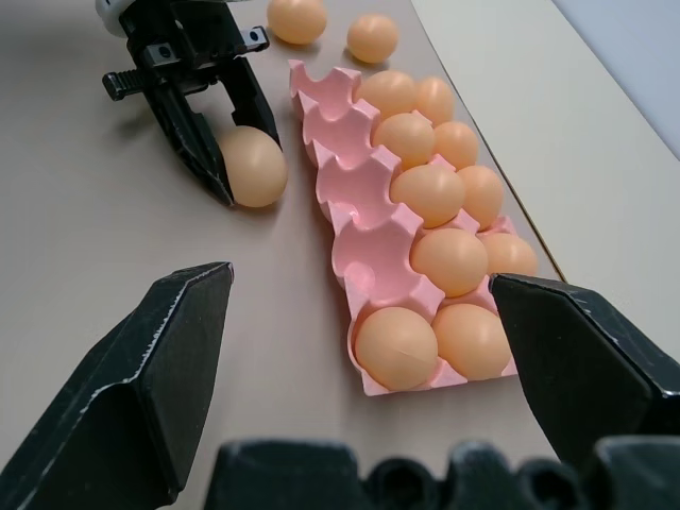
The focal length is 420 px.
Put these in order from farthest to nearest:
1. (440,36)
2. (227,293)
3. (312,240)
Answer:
(440,36) → (312,240) → (227,293)

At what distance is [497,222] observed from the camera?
0.914ft

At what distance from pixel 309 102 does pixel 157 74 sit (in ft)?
0.302

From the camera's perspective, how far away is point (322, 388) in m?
0.198

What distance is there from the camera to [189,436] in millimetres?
73

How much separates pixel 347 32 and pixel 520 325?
0.330 meters

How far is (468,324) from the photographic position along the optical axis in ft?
0.688

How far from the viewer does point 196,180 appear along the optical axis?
23.1 cm

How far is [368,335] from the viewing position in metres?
0.191

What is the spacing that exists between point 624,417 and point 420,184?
191 mm

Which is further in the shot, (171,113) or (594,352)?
(171,113)

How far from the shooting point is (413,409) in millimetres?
213

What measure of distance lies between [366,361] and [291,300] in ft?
0.169

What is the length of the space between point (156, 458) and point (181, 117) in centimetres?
18.9

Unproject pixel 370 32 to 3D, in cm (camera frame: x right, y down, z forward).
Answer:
(2.8, -18.0, 34.1)

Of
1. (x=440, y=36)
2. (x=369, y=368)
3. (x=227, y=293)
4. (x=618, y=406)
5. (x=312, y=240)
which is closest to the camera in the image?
(x=618, y=406)

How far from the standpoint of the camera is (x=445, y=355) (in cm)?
20.8

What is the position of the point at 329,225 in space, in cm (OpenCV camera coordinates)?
(-0.4, -1.7, 25.3)

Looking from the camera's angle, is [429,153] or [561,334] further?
[429,153]

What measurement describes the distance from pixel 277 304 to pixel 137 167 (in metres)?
0.104

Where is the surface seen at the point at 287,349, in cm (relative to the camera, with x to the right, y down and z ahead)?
(-2.3, 4.5, 20.1)

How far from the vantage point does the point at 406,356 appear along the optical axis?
184 mm

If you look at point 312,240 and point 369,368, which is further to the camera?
point 312,240
